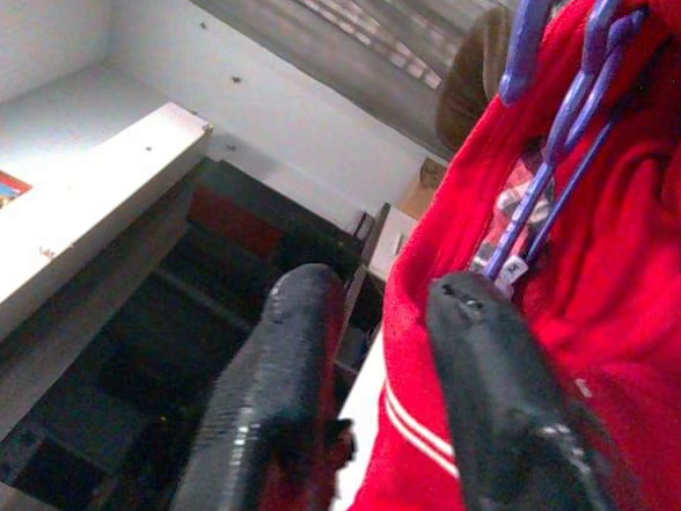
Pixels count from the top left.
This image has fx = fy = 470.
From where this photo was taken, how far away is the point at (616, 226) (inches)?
Looks like 7.2 inches.
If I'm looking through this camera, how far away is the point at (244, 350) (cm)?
I'd estimate 6.8 centimeters.
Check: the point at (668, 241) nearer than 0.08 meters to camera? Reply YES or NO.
NO.
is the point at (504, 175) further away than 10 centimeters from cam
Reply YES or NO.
YES.
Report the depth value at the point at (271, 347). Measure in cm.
6.6 centimeters, roughly.
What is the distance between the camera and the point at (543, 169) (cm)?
Roughly 18.8 centimeters.
